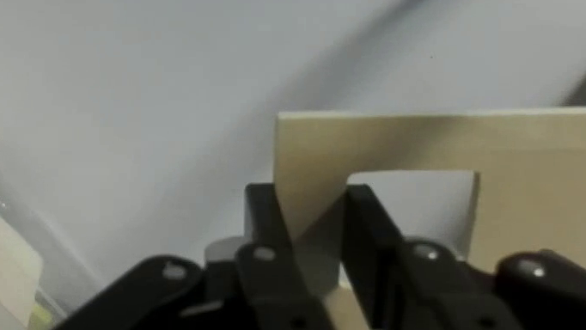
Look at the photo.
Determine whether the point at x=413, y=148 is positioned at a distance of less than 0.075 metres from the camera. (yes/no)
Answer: No.
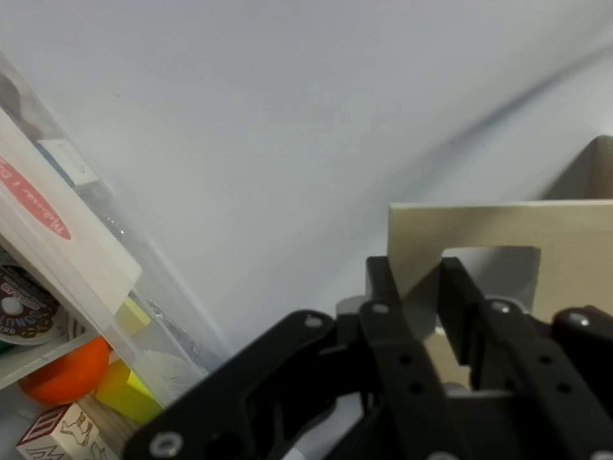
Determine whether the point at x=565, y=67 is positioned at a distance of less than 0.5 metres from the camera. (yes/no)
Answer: Yes.
